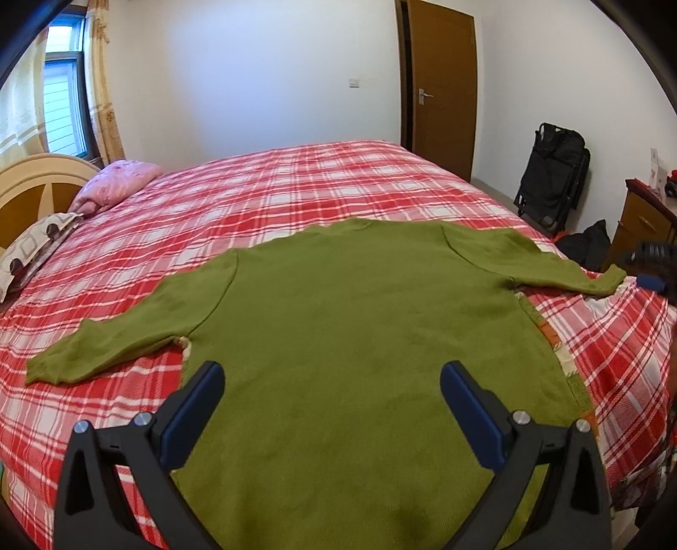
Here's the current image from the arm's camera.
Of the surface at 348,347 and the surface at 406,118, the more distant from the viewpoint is the surface at 406,118.
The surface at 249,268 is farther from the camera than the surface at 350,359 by five inches.
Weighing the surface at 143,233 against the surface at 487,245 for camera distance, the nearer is the surface at 487,245.
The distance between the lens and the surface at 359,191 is twenty-three inches.
